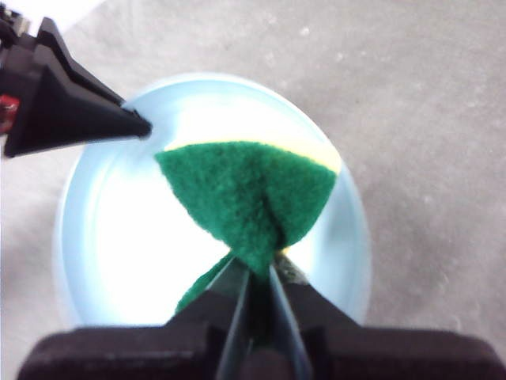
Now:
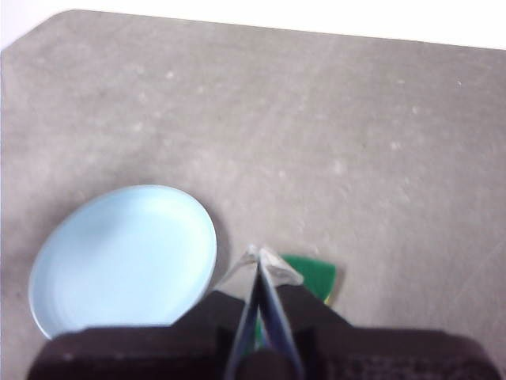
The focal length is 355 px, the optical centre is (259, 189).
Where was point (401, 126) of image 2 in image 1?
out of view
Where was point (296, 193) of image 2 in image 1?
[444, 231]
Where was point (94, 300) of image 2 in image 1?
hidden
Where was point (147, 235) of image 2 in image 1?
hidden
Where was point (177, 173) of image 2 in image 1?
hidden
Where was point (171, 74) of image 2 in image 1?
[306, 29]
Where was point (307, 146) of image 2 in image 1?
[470, 164]
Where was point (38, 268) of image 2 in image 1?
hidden
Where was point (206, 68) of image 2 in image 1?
[351, 26]
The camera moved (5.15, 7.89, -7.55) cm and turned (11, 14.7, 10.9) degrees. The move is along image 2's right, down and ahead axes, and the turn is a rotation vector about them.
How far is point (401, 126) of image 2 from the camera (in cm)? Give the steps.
Same point in image 1: out of view, so can't triangulate
Depth: about 50.4 cm
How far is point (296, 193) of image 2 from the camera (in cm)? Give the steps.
Same point in image 1: (444, 231)
Lens distortion: small
With the camera's turn undone = (444, 231) rotated by (-11, -14.7, -10.9) degrees = (354, 269)
Disparity in y = 269 - 193 = 76 px
Pixels from centre = 269 - 189 = 80 px
Depth = (focal length * move down - pixels from centre * move ahead) / disparity = (355 * 7.89 - 80 * (-7.55)) / 76 = (2800.95 - (-604)) / 76 = 3404.95 / 76 = 44.8 cm
